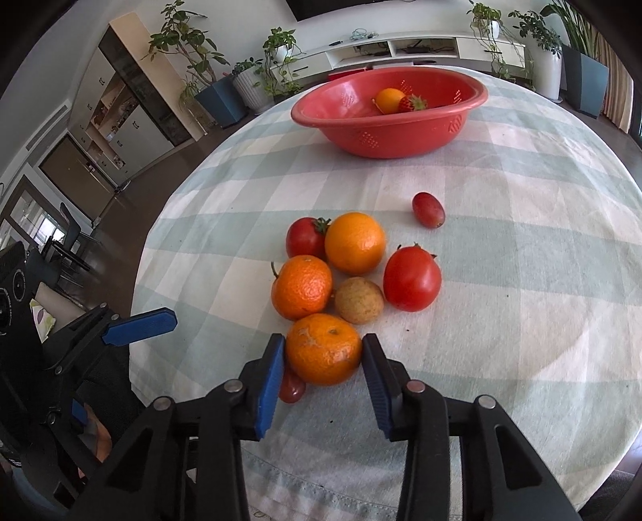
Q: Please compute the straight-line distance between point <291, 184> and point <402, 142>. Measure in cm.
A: roughly 11.7 cm
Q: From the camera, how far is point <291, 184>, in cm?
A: roughly 23.3 cm
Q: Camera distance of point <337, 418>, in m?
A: roughly 0.113 m
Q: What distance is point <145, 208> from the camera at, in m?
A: roughly 1.989 m
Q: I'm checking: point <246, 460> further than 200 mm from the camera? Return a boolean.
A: false
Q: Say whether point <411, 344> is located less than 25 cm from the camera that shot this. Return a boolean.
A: true
